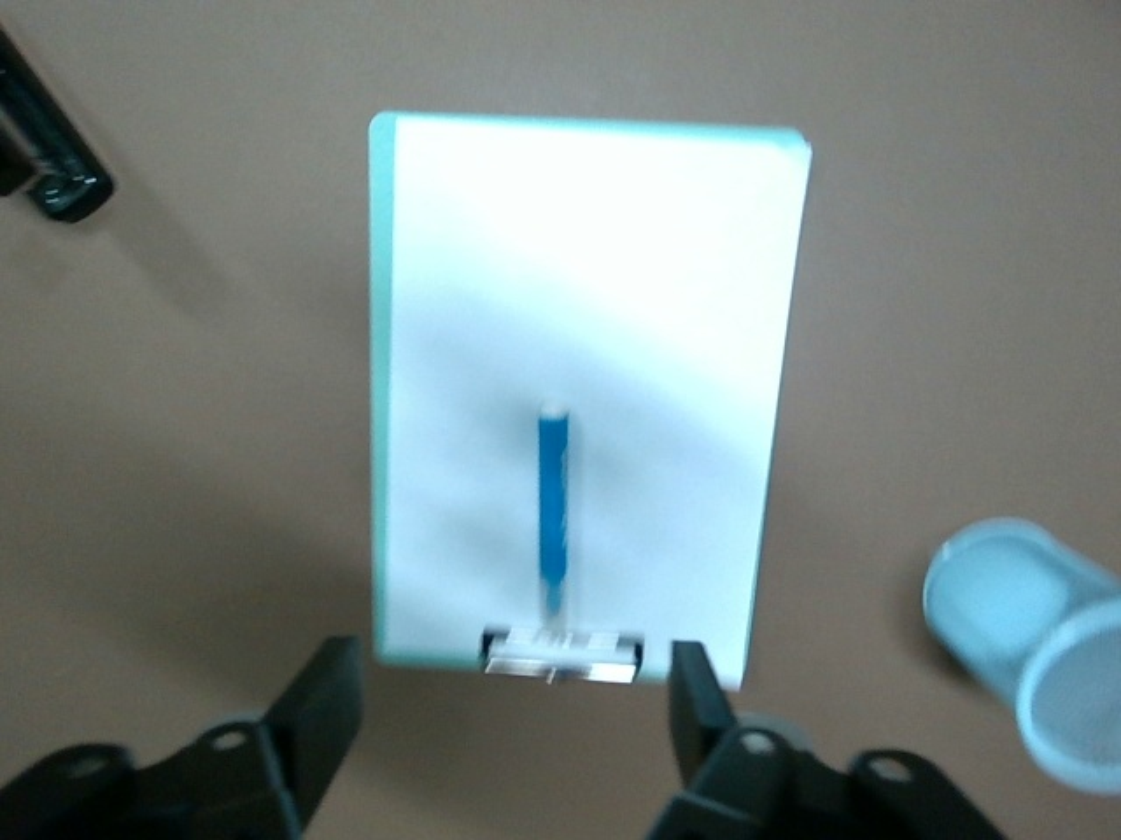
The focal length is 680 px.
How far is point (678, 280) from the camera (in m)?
0.356
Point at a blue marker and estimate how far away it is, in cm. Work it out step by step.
Pixel: (554, 419)
Edge pixels: (553, 406), (553, 618)
Size in pixels = 618 - 406 = 212 px
Actual size ≈ 12.5 cm
Depth = focal length · actual size / size in pixels = 680 · 12.5 / 212 = 40.1 cm
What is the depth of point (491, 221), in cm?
35.3
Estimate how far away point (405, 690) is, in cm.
41.4
